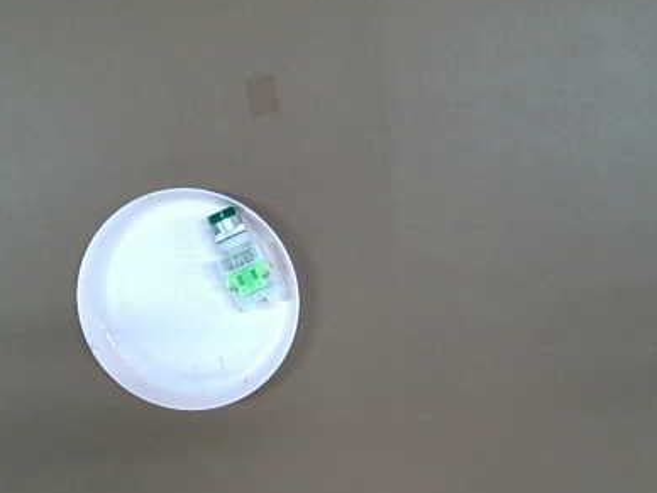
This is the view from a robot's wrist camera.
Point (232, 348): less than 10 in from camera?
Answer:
Nope
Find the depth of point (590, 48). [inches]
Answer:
21.0 in
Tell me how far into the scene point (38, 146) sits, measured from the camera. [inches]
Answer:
21.3 in
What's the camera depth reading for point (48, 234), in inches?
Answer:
21.5 in
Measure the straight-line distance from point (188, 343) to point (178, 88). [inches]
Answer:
8.3 in
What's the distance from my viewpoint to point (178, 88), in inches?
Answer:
21.2 in
